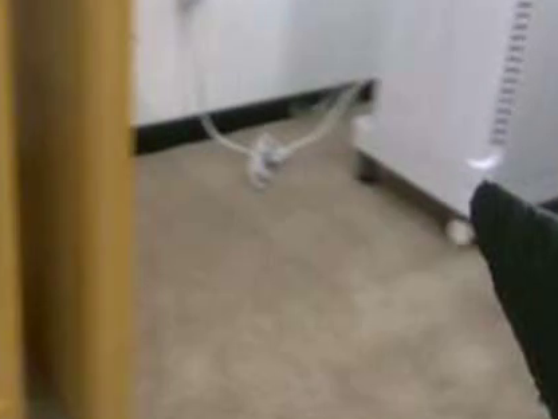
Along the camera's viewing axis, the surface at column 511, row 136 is 125 centimetres out.
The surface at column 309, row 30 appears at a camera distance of 172 centimetres.
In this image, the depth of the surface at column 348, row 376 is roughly 96 centimetres.
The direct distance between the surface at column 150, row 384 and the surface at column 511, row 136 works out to 74 centimetres.
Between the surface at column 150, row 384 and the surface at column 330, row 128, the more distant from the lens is the surface at column 330, row 128.
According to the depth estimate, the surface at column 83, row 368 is 73 centimetres from the camera.
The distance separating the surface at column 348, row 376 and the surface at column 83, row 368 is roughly 39 centimetres.
